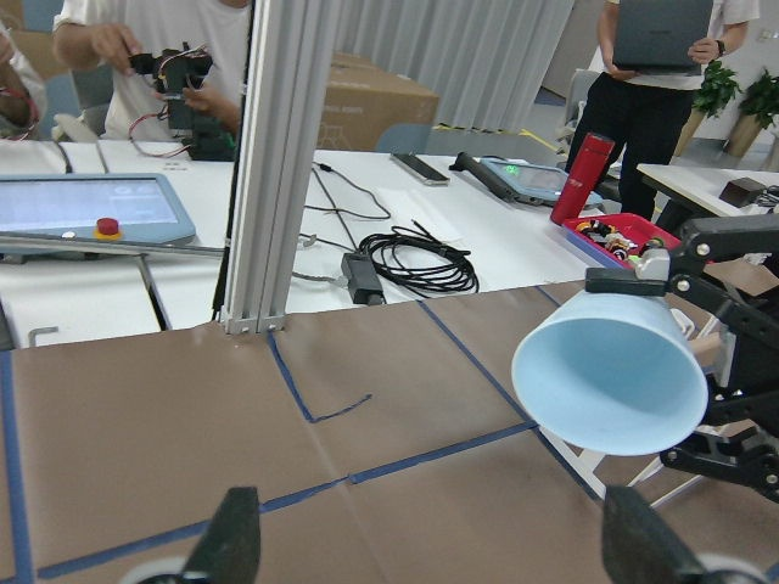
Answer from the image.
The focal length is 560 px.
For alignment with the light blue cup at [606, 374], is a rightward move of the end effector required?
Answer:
Yes.
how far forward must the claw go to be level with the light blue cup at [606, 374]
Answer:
About 15.7 cm.
